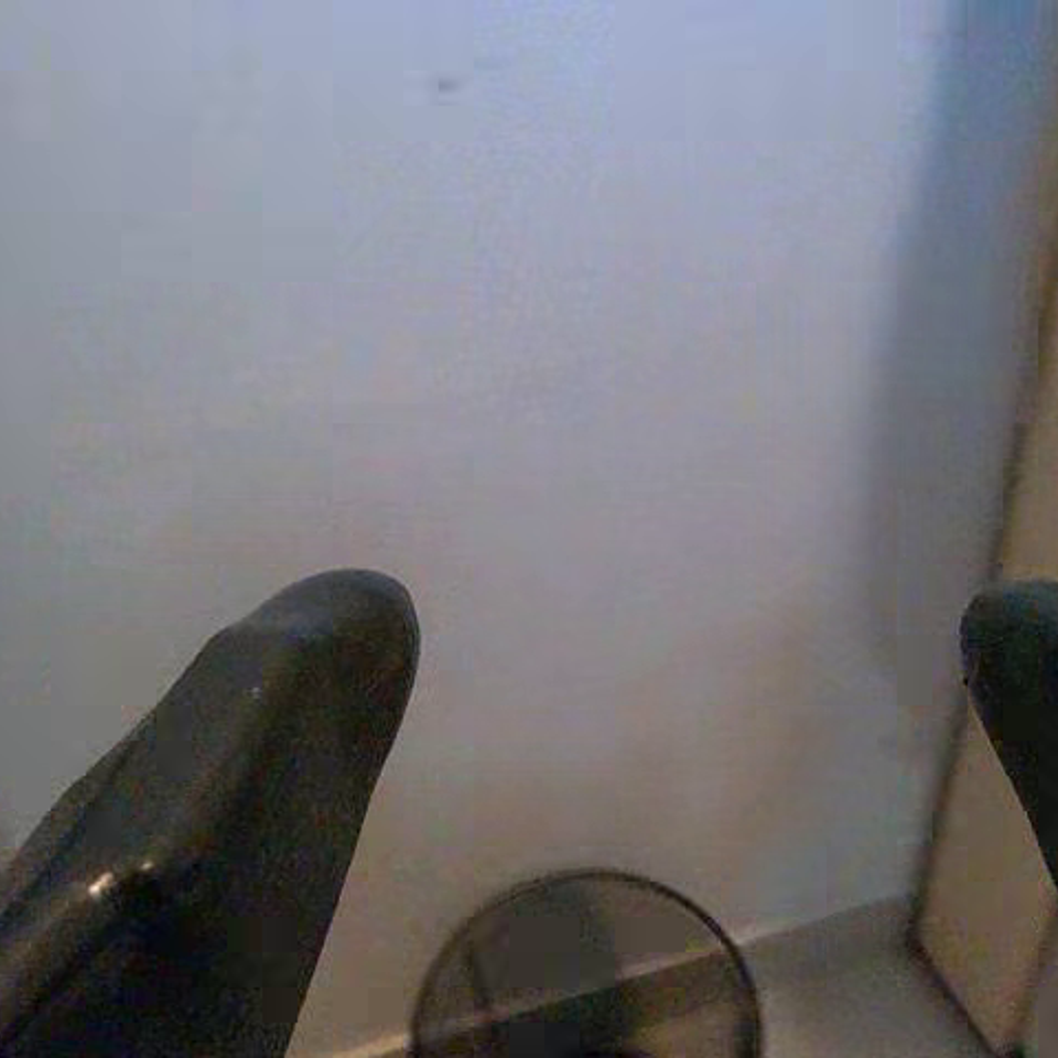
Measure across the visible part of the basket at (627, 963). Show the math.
True size ≈ 26.8 cm
Edges: (433, 963), (743, 963)
Apparent size = 743 - 433 = 310 px
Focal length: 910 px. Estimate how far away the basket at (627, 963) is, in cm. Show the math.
Depth = focal length * true size / apparent size = 910 * 26.8 / 310 = 78.7 cm
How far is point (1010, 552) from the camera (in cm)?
68.5
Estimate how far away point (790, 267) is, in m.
0.537
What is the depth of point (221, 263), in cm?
44.4
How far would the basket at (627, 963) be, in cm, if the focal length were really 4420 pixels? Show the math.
Depth = focal length * true size / apparent size = 4420 * 26.8 / 310 = 382.1 cm
